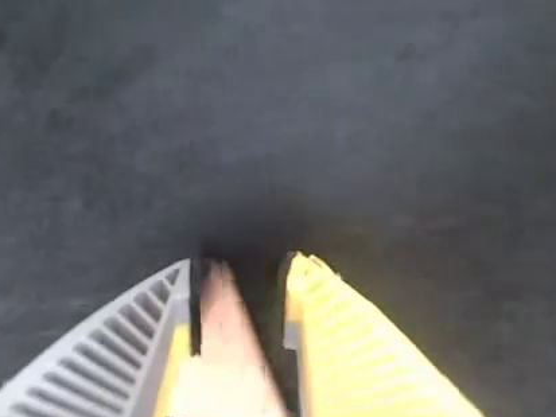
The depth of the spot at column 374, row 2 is 11.2 centimetres.
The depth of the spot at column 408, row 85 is 11.9 centimetres.
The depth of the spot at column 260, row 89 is 11.7 centimetres.
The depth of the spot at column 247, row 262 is 13.6 centimetres.
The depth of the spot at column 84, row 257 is 13.4 centimetres.
